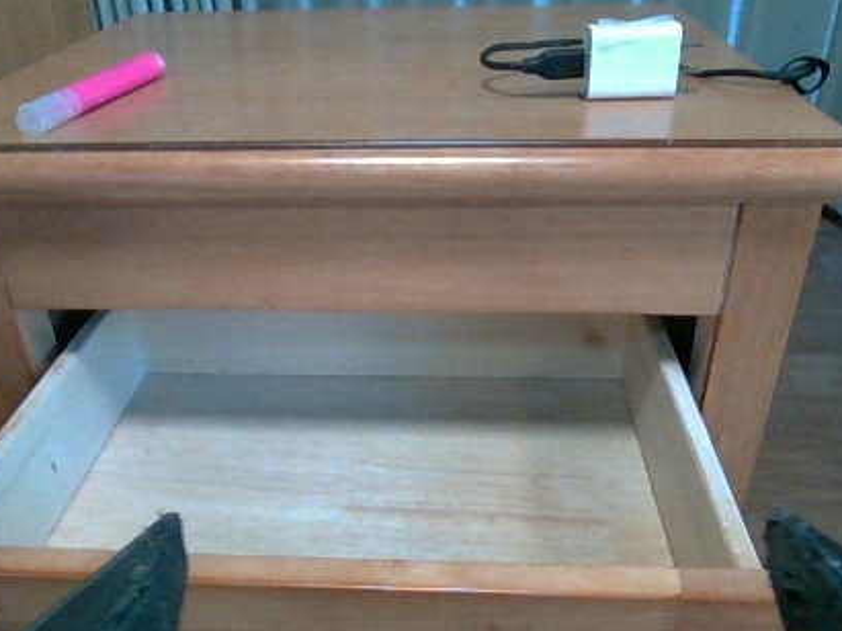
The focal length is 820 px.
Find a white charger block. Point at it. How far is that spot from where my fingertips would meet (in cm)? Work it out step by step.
Where the fingertips would meet: at (460, 535), depth: about 10.0 cm
White charger block: at (634, 56), depth: about 42.4 cm
Ahead = object depth - fingertip depth = 42.4 - 10.0 = 32.4 cm
Right of the fingertips: about 11.6 cm
Down from the fingertips: about -17.7 cm
Total distance = sqrt(ahead^2 + right^2 + down^2) = sqrt(32.4^2 + 11.6^2 + (-17.7)^2) = 38.7 cm
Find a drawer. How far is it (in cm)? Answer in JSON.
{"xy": [466, 535], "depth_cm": 43.2}
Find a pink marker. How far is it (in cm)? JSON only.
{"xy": [78, 97], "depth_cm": 42.9}
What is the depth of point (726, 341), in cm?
41.7
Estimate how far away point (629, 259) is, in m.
0.40
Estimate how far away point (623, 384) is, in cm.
53.2
